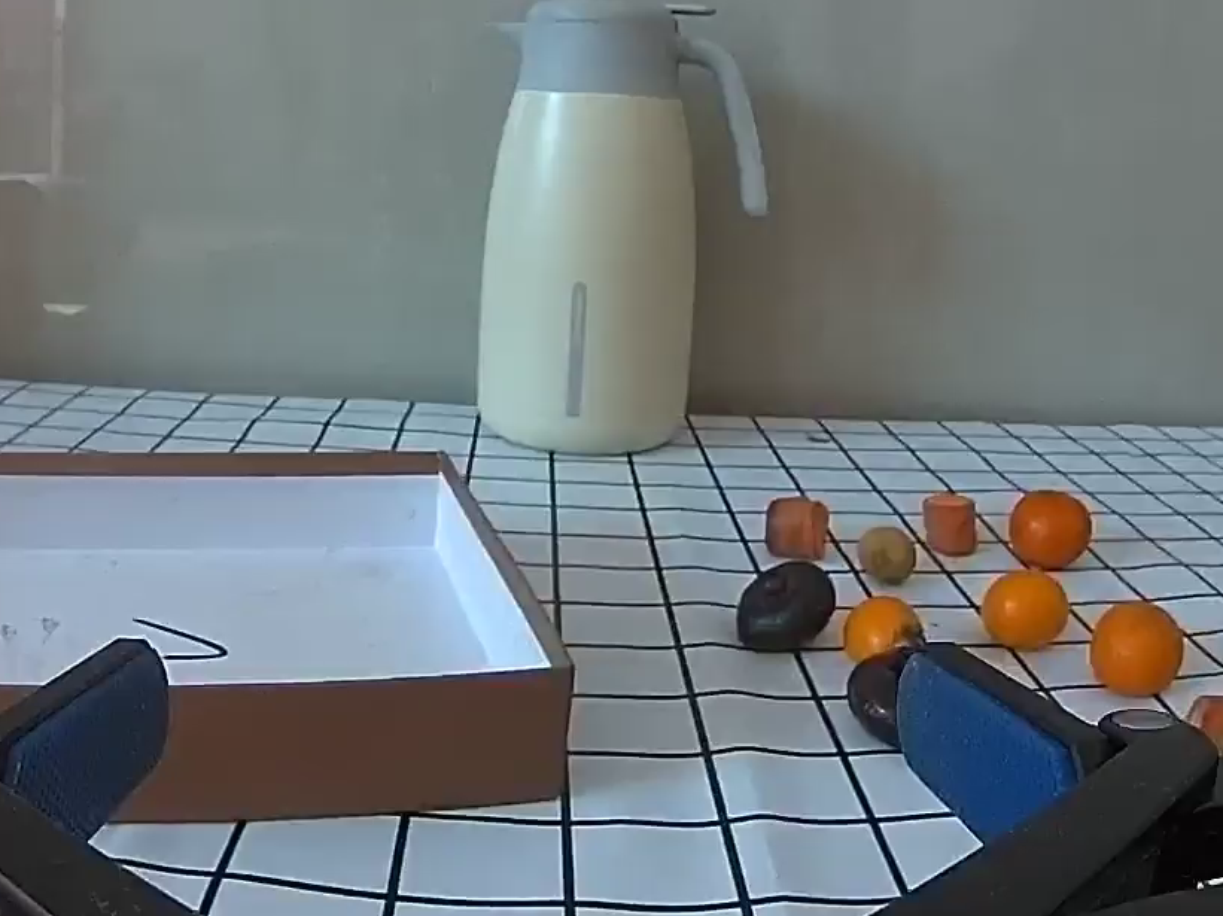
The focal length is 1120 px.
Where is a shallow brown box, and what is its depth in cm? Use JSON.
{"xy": [64, 618], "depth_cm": 40.9}
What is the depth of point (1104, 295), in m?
0.789
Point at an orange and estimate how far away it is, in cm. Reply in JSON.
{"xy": [1134, 648], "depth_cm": 37.8}
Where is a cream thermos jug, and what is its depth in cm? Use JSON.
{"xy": [584, 234], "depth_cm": 64.7}
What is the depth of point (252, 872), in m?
0.280
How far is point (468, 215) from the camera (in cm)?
78.0
